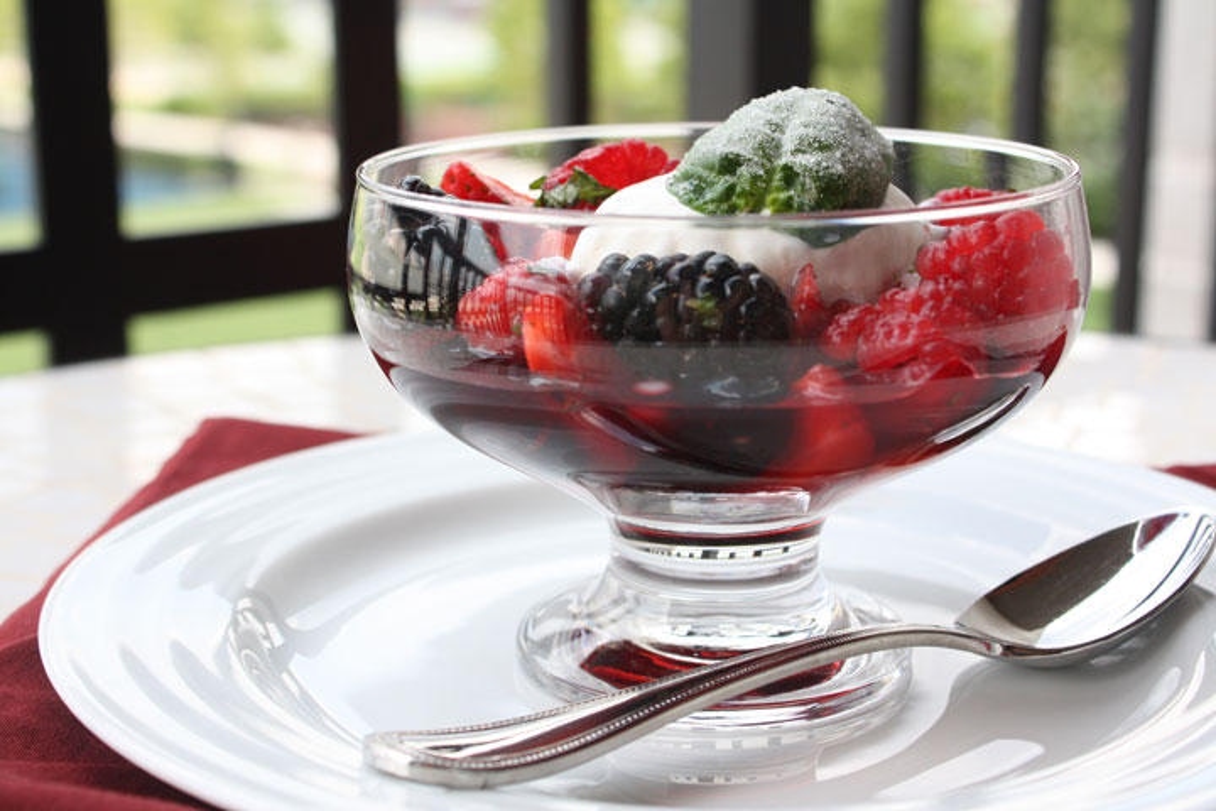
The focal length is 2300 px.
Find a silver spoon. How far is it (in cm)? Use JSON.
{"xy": [992, 627], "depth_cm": 37.0}
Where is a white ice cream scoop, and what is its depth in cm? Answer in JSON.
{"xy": [757, 244], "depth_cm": 31.2}
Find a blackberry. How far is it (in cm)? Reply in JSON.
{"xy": [693, 321], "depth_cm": 31.5}
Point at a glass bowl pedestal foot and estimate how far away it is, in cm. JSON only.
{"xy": [708, 625], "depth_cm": 37.3}
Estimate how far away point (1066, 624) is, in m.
0.367
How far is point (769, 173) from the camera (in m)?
0.341
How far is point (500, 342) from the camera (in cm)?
33.1
